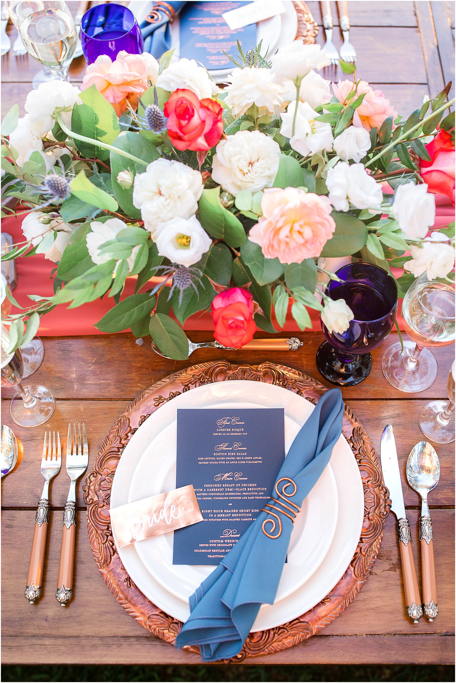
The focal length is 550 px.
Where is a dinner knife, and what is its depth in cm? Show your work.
Position in the image: (402, 523)
Edge pixels: (385, 426), (417, 623)
Apparent size = sqrt((417 - 385)^2 + (623 - 426)^2) = 200 px
Real size: about 21.9 cm
Depth = focal length * real size / apparent size = 550 * 21.9 / 200 = 60.2 cm
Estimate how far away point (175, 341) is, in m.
0.619
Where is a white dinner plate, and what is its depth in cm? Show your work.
Position in the image: (344, 504)
Edge pixels: (121, 461), (358, 539)
Apparent size = sqrt((358 - 121)^2 + (539 - 461)^2) = 250 px
Real size: about 26.8 cm
Depth = focal length * real size / apparent size = 550 * 26.8 / 250 = 59.0 cm
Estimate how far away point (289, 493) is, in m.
0.588
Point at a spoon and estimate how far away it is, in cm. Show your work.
Position in the image: (423, 485)
Edge pixels: (422, 441), (430, 620)
Apparent size = sqrt((430 - 422)^2 + (620 - 441)^2) = 179 px
Real size: about 20.4 cm
Depth = focal length * real size / apparent size = 550 * 20.4 / 179 = 62.7 cm
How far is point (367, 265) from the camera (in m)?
0.594
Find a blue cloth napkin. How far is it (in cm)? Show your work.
Position in the image: (259, 550)
Edge pixels: (202, 657), (341, 395)
Apparent size = sqrt((341 - 202)^2 + (657 - 395)^2) = 297 px
Real size: about 29.8 cm
Depth = focal length * real size / apparent size = 550 * 29.8 / 297 = 55.2 cm
